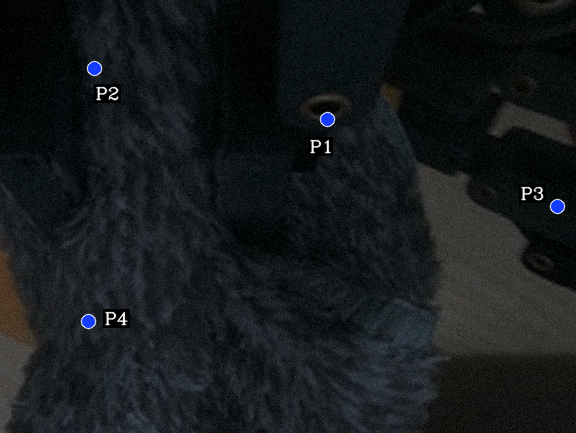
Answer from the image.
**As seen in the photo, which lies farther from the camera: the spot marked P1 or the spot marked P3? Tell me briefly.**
I think the spot marked P3.

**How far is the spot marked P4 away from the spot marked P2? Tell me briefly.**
Looks like 3.5 cm.

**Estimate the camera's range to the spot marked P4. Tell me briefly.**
I'd estimate 8.3 cm.

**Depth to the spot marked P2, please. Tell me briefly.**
That's 7.7 cm.

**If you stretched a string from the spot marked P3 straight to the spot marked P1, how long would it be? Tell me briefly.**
Just about 9.0 cm.

